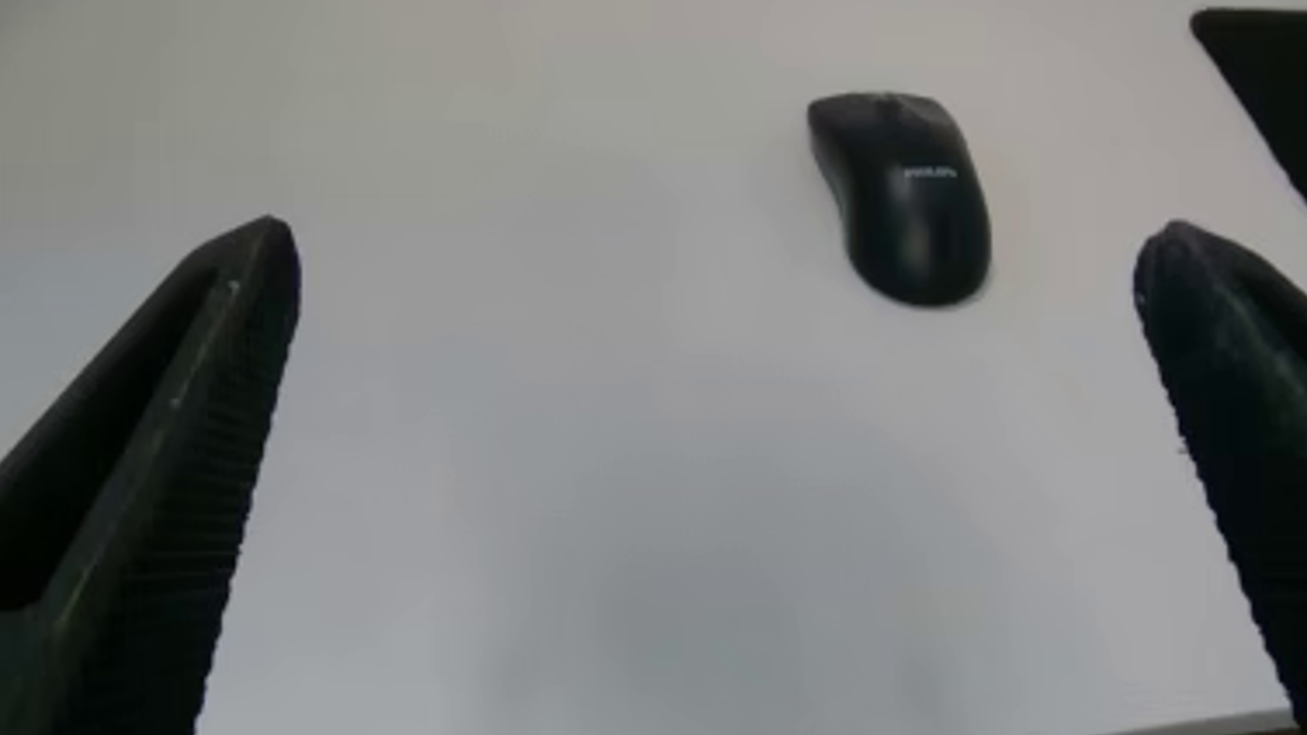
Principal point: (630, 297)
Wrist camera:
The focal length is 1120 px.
**Question:** Please state where the black mouse is relative to the camera as three numbers (x, y, z) in cm, using axes x right, y down, z forward.
**Answer:** (10.0, -5.1, 42.1)

